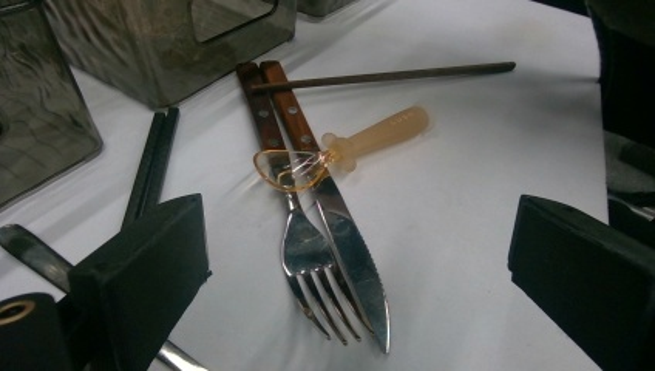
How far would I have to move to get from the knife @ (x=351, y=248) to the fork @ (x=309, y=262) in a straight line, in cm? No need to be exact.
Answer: They're about 2 centimeters apart.
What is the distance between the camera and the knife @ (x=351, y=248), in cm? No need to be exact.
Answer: Looks like 16 centimeters.
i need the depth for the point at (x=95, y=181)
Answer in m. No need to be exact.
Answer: Depth: 0.17 meters.
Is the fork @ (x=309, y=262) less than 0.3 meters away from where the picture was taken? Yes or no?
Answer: Yes.
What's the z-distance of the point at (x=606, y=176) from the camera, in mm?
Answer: I'd estimate 232 millimeters.
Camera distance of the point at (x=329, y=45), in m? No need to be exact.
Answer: About 0.30 meters.
